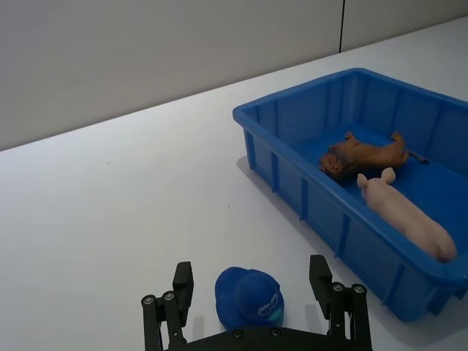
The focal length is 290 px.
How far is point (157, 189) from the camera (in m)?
0.313
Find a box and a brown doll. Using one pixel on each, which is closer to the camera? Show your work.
Box: pixel (292, 110), depth: about 32.0 cm
Brown doll: pixel (363, 156), depth: about 26.8 cm
Comparison: 26.8 < 32.0
Answer: brown doll
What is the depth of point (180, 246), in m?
0.247
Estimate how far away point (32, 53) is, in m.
0.394
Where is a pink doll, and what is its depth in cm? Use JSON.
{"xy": [405, 219], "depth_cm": 18.9}
